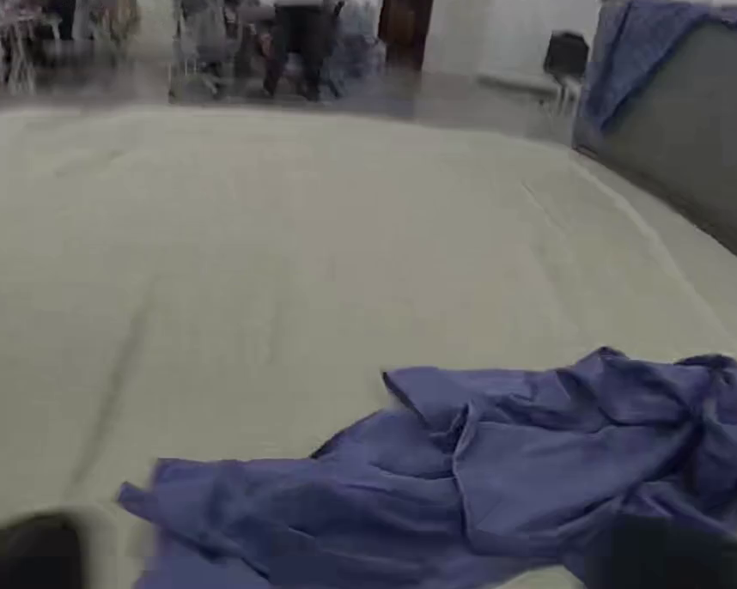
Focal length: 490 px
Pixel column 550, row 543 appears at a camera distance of 27.3 centimetres.
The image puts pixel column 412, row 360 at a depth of 44.2 centimetres.
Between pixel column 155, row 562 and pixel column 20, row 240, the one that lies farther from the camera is pixel column 20, row 240.
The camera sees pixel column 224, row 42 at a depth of 335.5 centimetres.
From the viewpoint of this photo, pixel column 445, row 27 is 647.7 centimetres away.
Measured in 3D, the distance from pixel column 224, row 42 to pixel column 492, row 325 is 368.6 centimetres.
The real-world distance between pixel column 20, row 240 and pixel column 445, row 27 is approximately 728.5 centimetres.
